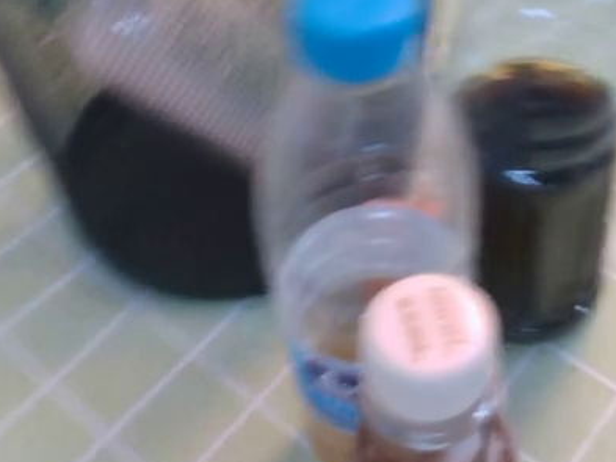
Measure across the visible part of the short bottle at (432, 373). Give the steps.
Real size: about 3.4 cm
Opposite edges: (364, 373), (500, 373)
Size in the image = 500 - 364 = 136 px
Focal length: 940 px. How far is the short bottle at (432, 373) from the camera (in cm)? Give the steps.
Depth = focal length * real size / size in the image = 940 * 3.4 / 136 = 23.5 cm
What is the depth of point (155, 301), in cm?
43.7
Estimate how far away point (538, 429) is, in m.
0.380
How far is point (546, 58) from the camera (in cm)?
31.3
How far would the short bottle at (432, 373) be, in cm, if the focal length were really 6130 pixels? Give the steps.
Depth = focal length * real size / size in the image = 6130 * 3.4 / 136 = 153.2 cm
